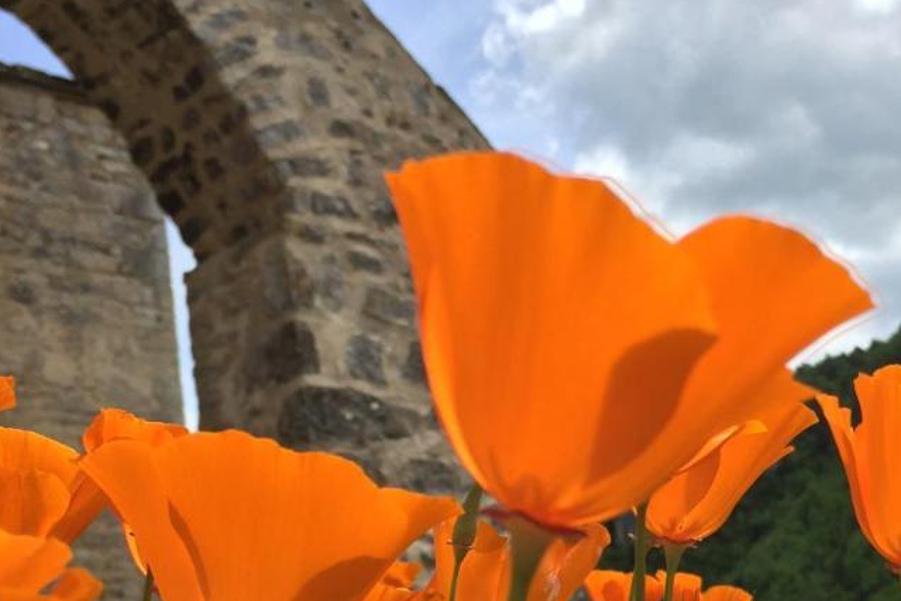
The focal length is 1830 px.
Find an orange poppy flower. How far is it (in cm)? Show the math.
Position in the image: (608, 370)
Edges: (419, 302), (862, 312)
Size in pixels = √((862 - 419)² + (312 - 302)²) = 443 px
Physical size ≈ 6.7 cm
Distance from the camera = focal length · physical size / size in pixels = 1830 · 6.7 / 443 = 27.7 cm
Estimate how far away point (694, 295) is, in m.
0.270
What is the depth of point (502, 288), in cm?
27.5
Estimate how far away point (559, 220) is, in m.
0.271
